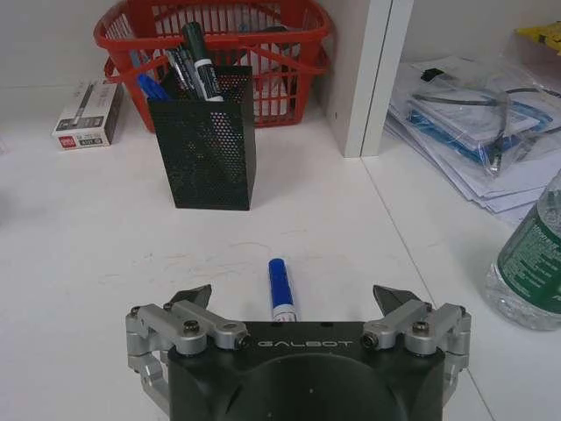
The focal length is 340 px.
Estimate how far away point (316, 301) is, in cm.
25.7
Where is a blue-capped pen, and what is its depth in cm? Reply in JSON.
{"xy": [280, 288], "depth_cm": 25.0}
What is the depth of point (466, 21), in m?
0.53
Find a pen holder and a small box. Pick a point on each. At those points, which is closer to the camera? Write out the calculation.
Pen holder: pixel (209, 136), depth ~ 27.0 cm
Small box: pixel (86, 114), depth ~ 41.3 cm
Depths: 27.0 < 41.3
Closer: pen holder
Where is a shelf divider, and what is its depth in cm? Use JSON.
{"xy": [373, 71], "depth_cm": 32.0}
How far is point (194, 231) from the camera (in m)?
0.31
